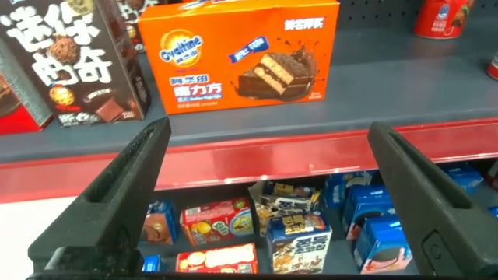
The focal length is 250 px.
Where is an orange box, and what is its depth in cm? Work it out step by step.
Pixel: (239, 53)
Edge pixels: (150, 61), (332, 44)
Apparent size = √((332 − 150)² + (61 − 44)²) = 183 px
True size ≈ 17.3 cm
Depth = focal length × true size ÷ apparent size = 250 × 17.3 ÷ 183 = 23.6 cm
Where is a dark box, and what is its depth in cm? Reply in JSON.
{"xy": [64, 36], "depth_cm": 21.4}
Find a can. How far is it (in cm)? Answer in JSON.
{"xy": [443, 15], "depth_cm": 37.8}
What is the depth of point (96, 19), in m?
0.208
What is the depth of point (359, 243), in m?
0.533
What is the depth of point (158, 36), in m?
0.224
